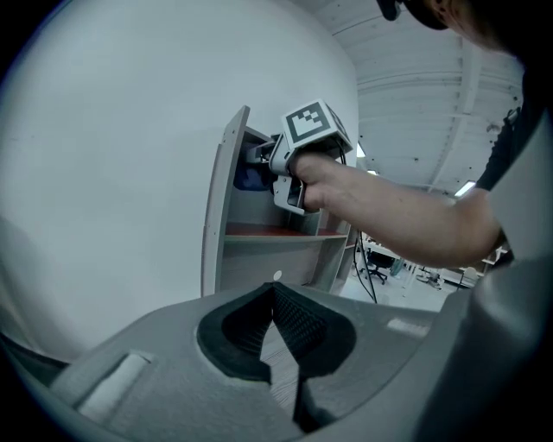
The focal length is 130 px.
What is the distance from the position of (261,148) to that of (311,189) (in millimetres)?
115

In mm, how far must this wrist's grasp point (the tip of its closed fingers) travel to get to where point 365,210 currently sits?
124

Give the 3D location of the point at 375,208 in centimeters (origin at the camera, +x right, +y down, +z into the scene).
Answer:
(11.8, -1.3, 13.3)

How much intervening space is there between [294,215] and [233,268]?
0.982 ft

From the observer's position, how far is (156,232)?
26.2 cm

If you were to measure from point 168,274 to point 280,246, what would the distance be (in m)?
0.405

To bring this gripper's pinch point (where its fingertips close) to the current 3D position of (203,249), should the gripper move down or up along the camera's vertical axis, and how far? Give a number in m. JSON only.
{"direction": "down", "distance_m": 0.033}

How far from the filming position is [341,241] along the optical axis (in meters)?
0.654

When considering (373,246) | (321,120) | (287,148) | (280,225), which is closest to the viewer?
(321,120)

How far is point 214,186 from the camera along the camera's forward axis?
0.292 meters

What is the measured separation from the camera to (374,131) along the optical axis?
6.581ft

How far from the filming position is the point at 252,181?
0.817 ft

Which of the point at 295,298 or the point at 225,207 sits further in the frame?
the point at 225,207

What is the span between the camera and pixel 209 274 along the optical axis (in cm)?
27.8

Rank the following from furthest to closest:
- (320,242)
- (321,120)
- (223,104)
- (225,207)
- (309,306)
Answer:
(320,242)
(223,104)
(225,207)
(321,120)
(309,306)

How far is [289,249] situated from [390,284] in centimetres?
337.1

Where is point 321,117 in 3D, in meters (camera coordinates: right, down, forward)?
(0.059, -0.131, 0.138)

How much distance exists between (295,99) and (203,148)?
44.1 centimetres

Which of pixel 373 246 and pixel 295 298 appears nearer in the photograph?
pixel 295 298

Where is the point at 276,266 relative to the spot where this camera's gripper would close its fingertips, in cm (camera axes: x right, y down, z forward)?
(-0.5, 15.1, 43.9)

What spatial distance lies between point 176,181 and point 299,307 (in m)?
0.362

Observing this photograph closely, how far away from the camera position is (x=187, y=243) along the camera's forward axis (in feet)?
1.031

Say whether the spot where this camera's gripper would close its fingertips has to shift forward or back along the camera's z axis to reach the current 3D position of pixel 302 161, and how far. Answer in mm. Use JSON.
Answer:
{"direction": "forward", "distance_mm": 58}

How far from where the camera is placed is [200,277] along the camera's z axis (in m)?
0.346

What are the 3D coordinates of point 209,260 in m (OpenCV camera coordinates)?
(-0.157, 0.096, 0.281)

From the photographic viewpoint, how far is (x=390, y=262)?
7.553 ft

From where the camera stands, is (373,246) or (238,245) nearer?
(238,245)
